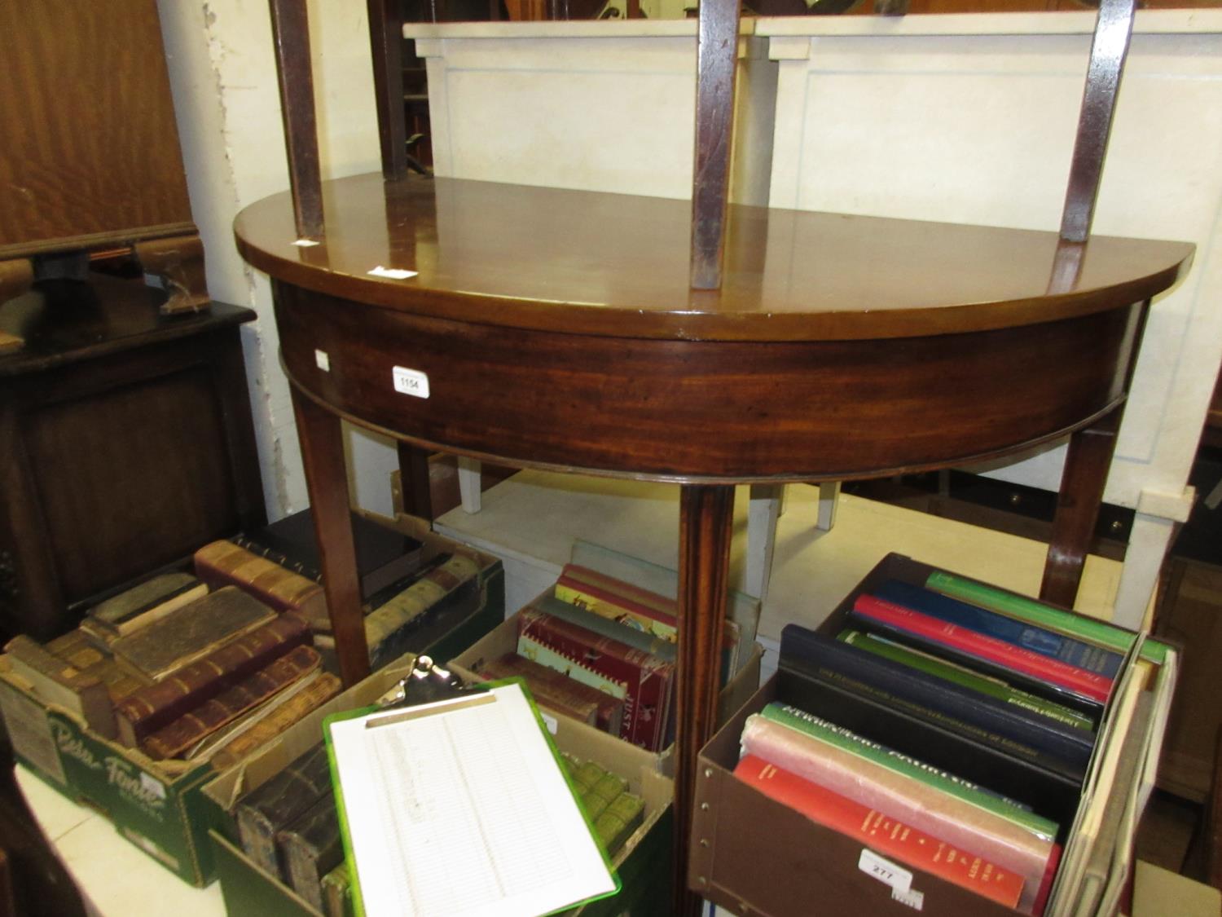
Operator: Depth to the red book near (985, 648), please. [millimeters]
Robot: 871 mm.
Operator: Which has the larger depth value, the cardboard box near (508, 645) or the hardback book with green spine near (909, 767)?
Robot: The cardboard box.
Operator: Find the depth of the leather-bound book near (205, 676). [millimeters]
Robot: 1007 mm.
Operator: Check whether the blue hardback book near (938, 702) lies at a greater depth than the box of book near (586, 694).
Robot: Nope.
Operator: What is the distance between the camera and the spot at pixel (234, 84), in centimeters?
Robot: 115.6 cm.
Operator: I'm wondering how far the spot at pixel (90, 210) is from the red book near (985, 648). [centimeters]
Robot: 85.2 cm.
